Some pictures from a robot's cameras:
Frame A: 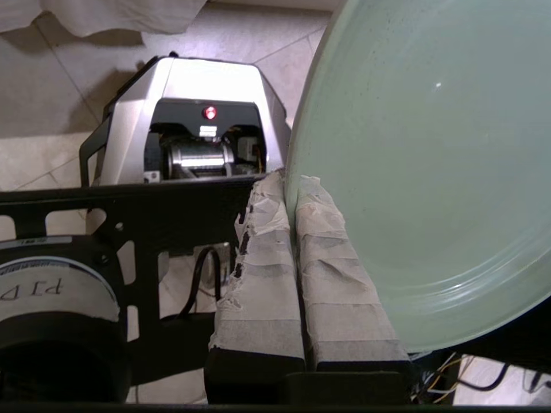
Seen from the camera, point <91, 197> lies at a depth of 24.8 cm.
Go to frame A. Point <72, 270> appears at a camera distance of 22.6 cm.
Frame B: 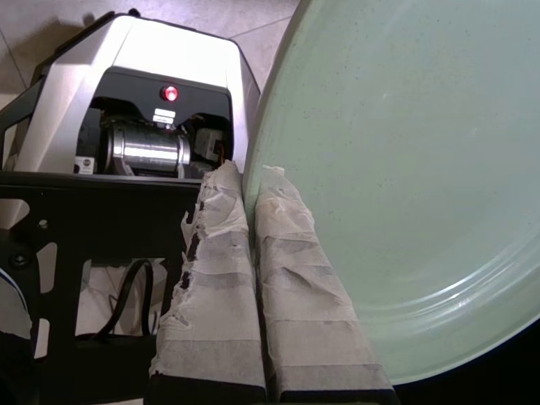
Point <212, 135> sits 92.9 cm from the camera.
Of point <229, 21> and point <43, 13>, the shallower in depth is point <43, 13>.
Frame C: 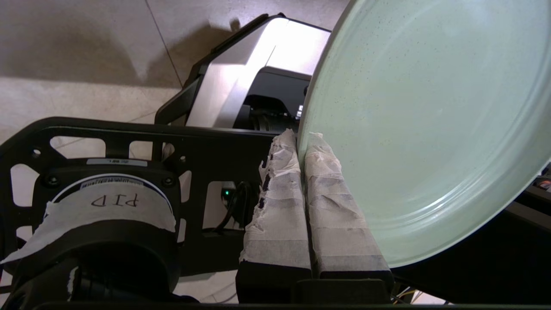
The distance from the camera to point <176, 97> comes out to 50.5 cm.
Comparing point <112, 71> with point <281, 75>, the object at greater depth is point <112, 71>.
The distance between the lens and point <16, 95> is 58.3 cm.
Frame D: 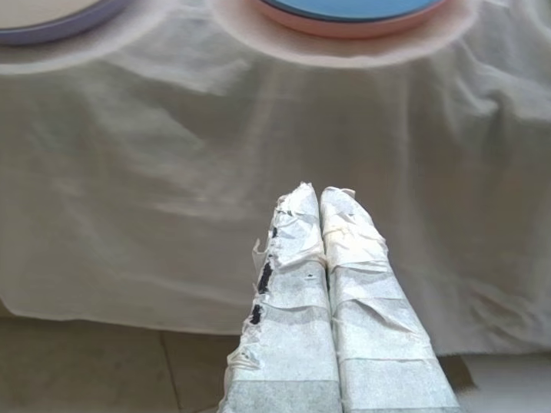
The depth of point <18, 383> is 70.4 cm.
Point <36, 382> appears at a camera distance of 70.4 cm.
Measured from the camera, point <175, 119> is 39.6 cm away.
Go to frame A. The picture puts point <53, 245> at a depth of 23.5 cm.
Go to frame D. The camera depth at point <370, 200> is 43.1 cm.
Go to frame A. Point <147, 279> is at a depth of 27.7 cm.
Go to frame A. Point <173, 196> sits 26.6 cm from the camera.
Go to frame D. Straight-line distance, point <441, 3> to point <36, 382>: 69.8 cm.
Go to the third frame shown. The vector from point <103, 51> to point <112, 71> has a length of 4.5 cm.
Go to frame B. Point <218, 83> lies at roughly 88.3 cm from the camera.
